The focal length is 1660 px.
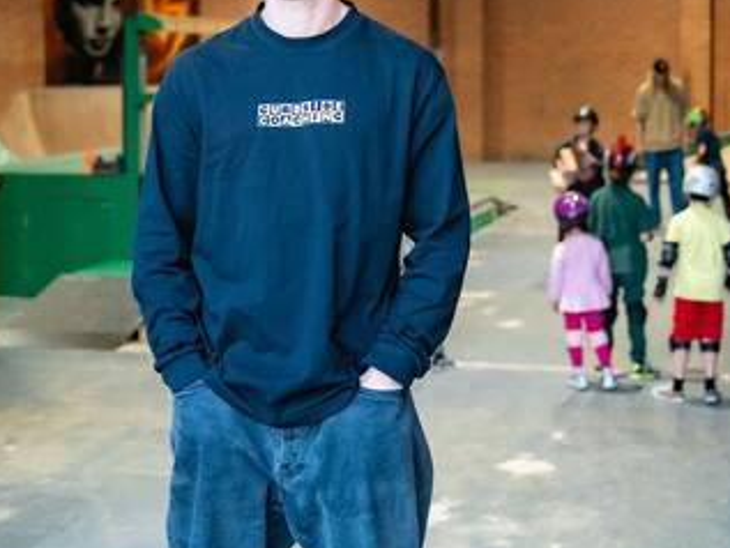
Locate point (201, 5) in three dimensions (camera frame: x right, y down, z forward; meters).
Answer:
(-2.82, -4.63, 28.47)

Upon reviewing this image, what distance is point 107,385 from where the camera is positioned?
1035 cm

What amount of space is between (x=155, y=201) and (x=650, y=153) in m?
14.1

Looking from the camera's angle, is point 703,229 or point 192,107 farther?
point 703,229

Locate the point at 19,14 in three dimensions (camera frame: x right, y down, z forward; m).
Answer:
(-5.72, -4.29, 27.36)

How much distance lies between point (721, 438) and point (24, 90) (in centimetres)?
2035

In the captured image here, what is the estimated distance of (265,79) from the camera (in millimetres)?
3212

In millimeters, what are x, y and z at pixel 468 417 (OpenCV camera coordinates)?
(580, 804, 9307)

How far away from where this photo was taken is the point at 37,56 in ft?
92.8

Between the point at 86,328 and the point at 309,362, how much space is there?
8801 millimetres

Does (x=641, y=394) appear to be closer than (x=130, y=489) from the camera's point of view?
No

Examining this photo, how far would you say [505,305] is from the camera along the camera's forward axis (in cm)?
1330

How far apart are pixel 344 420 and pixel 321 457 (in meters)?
0.09

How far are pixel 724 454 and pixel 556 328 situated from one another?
3.95 m

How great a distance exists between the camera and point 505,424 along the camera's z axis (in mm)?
9103

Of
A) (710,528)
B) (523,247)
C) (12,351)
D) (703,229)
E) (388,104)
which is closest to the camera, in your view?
(388,104)

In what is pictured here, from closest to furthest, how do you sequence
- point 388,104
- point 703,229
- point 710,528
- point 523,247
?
point 388,104 → point 710,528 → point 703,229 → point 523,247

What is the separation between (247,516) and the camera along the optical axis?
329cm

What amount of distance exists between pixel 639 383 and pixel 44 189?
232 inches

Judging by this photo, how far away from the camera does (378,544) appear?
322 centimetres

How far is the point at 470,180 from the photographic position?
23957 millimetres

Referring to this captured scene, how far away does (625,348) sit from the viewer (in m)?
11.4
